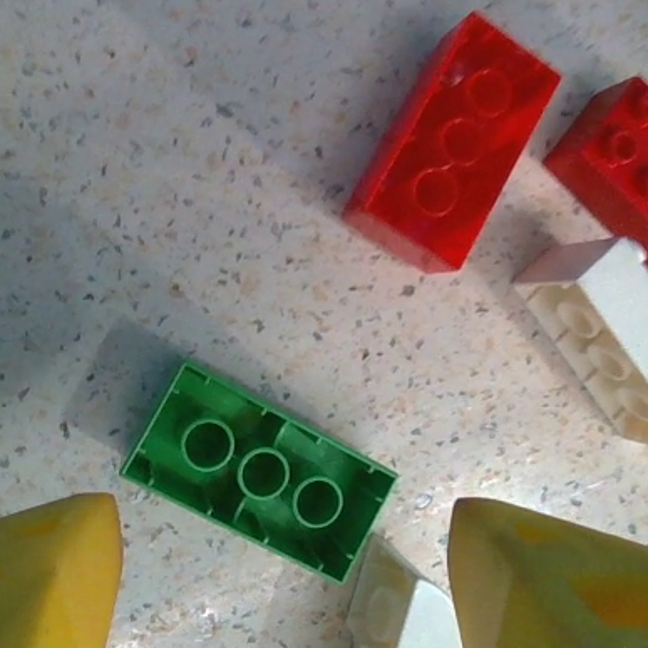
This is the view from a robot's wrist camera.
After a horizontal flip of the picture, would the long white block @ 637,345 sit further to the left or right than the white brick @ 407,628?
left
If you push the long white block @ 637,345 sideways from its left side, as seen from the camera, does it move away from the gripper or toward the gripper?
away from the gripper
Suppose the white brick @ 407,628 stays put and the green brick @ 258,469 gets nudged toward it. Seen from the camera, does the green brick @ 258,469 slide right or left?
right
